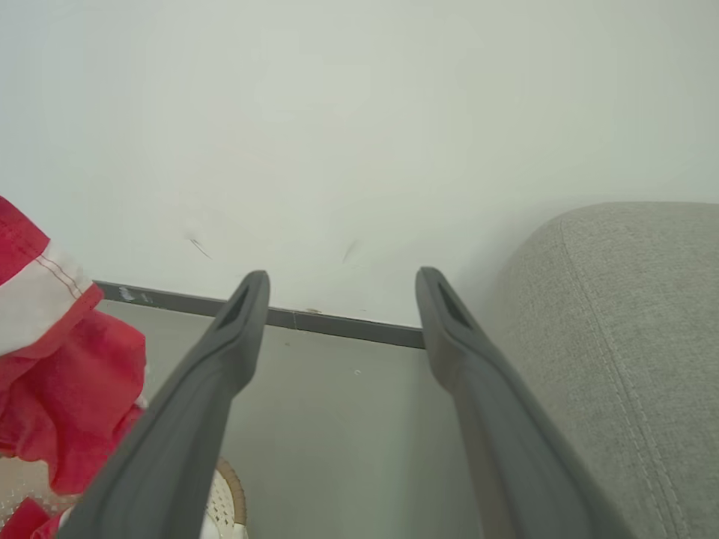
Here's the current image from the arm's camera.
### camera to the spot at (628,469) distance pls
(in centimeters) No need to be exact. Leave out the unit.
18

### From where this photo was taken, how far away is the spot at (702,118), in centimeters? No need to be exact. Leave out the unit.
34

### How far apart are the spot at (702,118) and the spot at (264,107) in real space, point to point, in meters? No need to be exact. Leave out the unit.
0.42

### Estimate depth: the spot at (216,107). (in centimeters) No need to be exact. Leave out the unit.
42

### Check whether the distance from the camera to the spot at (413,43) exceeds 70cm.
no

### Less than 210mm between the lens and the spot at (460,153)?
no

